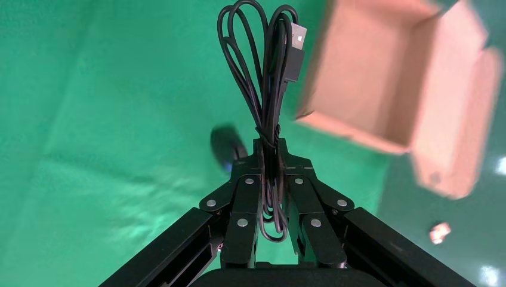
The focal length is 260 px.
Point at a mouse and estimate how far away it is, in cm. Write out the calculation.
Position in the image: (225, 146)
Edge pixels: (212, 153), (241, 139)
Size in pixels = sqrt((241 - 212)^2 + (153 - 139)^2) = 32 px
True size: about 4.6 cm
Distance = focal length * true size / size in pixels = 260 * 4.6 / 32 = 37.4 cm
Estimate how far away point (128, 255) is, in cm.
33.2
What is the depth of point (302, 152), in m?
0.393
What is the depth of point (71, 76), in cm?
31.2
